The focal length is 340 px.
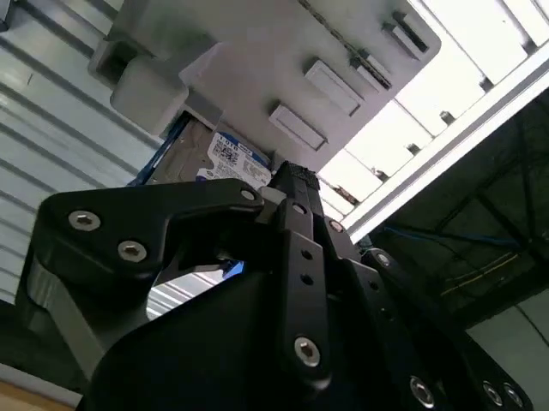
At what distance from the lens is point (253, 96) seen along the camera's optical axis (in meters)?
0.296

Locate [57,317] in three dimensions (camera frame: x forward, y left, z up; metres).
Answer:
(0.070, 0.044, -0.023)

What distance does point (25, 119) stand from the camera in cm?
32.1

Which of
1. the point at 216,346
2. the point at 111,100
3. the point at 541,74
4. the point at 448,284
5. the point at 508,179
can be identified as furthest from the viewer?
the point at 448,284

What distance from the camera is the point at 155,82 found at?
160mm

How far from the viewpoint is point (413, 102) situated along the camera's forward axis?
30.6 cm

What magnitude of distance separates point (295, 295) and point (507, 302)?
65.27 inches

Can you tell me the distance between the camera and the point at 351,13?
0.261 meters

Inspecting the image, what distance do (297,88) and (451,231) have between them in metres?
1.259

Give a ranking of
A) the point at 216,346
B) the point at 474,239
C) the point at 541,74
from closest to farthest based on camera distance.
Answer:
the point at 216,346
the point at 541,74
the point at 474,239

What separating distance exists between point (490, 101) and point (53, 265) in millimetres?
351

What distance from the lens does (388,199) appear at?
362 millimetres

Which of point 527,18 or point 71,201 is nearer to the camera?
point 71,201

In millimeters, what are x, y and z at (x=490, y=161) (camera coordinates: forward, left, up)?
(1185, -764, 150)

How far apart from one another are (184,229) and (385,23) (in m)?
0.253

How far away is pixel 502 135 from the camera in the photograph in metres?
1.139

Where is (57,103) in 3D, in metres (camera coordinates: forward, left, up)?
(0.312, 0.200, 0.094)

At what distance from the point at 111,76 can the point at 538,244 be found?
127.1 centimetres

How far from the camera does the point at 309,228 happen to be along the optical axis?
112 mm

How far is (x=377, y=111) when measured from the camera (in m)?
0.302

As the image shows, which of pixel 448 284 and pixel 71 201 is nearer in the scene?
pixel 71 201

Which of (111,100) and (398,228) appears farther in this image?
(398,228)

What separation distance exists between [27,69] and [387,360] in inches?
14.29
